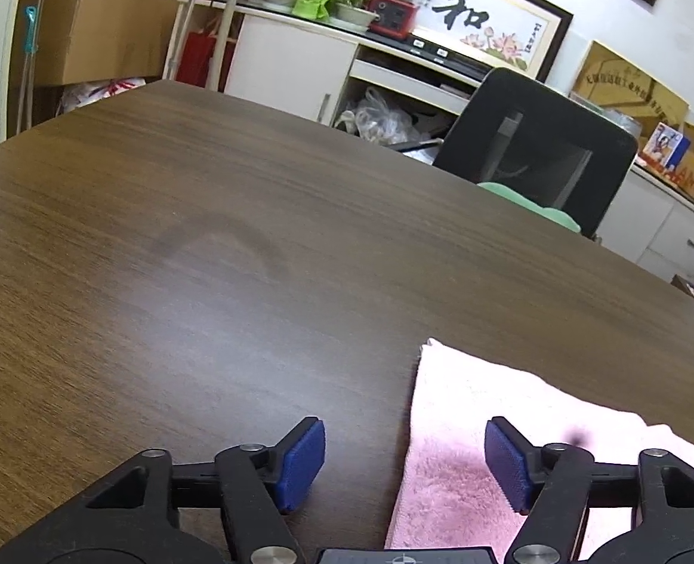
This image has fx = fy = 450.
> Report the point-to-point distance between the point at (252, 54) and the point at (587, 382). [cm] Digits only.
141.9
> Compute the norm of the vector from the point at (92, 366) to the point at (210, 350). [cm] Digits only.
5.5
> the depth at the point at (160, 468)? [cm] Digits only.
9.0
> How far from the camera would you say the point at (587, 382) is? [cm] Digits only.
25.5
